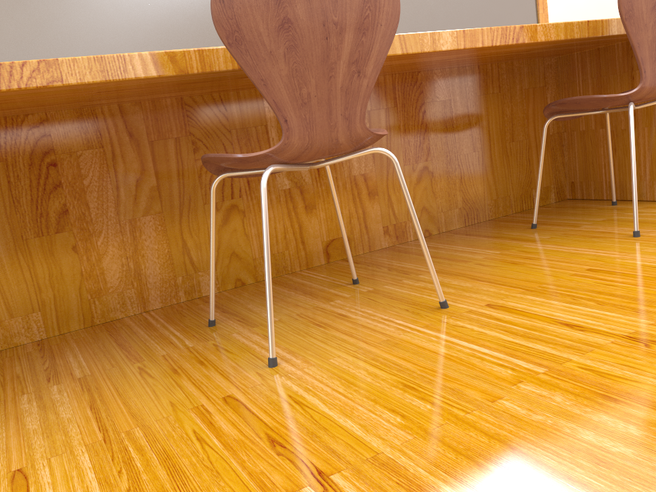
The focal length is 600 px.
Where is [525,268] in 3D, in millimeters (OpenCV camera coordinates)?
(492, 56, 1504)

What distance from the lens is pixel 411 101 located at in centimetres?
201

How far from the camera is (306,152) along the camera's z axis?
3.78ft

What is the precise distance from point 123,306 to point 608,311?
1.18 metres

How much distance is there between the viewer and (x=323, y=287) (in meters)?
1.61

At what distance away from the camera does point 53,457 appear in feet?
2.87

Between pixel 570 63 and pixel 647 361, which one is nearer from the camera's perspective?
pixel 647 361

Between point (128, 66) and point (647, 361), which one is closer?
point (647, 361)

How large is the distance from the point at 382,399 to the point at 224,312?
703mm

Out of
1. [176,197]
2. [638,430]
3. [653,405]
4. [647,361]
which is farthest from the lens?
[176,197]

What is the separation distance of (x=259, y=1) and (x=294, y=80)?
14 centimetres

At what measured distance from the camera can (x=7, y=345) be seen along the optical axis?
58.4 inches

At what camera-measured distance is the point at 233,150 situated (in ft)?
5.66

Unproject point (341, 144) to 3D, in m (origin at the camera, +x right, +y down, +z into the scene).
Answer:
(0.03, -0.20, 1.18)

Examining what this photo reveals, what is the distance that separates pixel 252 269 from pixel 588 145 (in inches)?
54.5

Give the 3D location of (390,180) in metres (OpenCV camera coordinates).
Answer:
(0.21, -0.22, 2.00)

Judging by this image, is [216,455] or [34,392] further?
[34,392]

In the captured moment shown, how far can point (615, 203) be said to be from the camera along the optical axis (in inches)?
84.2

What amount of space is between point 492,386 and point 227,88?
3.53 ft

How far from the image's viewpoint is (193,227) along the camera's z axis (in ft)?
5.53

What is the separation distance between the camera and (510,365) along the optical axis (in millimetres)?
955

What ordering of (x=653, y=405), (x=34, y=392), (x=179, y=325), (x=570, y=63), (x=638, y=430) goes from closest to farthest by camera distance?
(x=638, y=430)
(x=653, y=405)
(x=34, y=392)
(x=179, y=325)
(x=570, y=63)

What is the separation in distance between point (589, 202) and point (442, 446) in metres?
1.80
